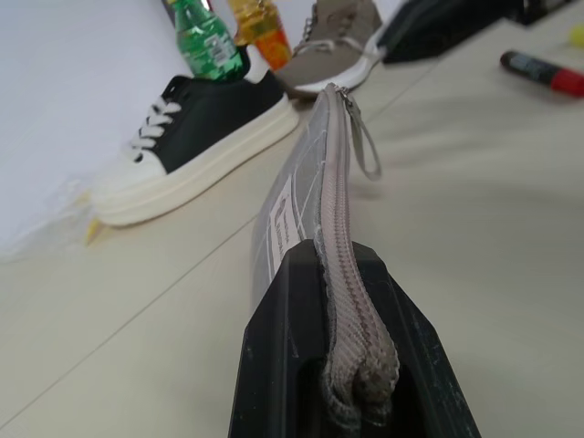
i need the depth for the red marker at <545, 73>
That's 320 mm.
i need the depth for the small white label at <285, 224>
That's 137 mm.
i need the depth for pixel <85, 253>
That's 399 mm.
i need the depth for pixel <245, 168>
That's 415 mm.
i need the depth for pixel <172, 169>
That's 385 mm.
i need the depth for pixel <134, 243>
That's 373 mm.
